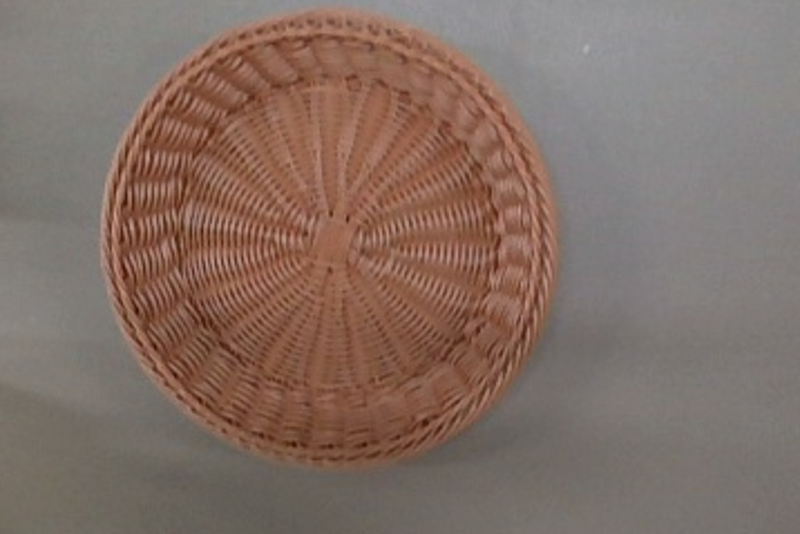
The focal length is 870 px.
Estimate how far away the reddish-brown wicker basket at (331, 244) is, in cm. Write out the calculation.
Physical size ≈ 29.2 cm
Opposite edges: (329, 10), (329, 465)
Apparent size = 465 - 10 = 455 px
Distance = focal length * physical size / apparent size = 870 * 29.2 / 455 = 55.8 cm
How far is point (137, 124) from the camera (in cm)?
54.5
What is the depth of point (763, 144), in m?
0.588
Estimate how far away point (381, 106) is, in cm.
57.9
